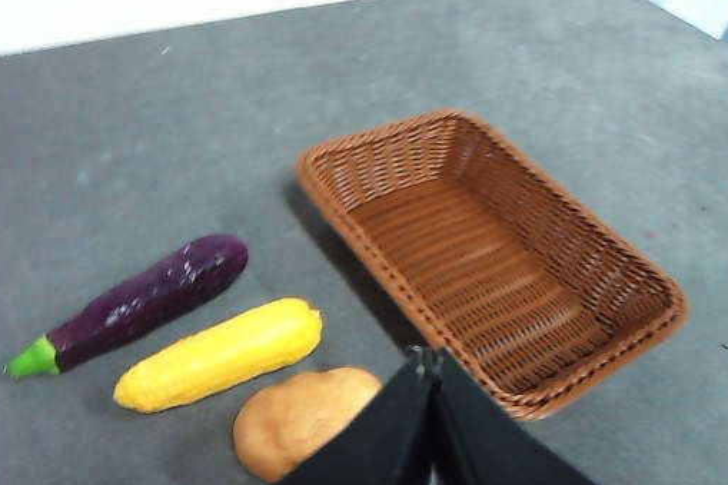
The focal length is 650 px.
What's the left-right separation from the fingertips to the eggplant seen at (140, 302)? left: 20 centimeters
Guess how far the eggplant seen at (140, 302) is from the lens. 45 centimeters
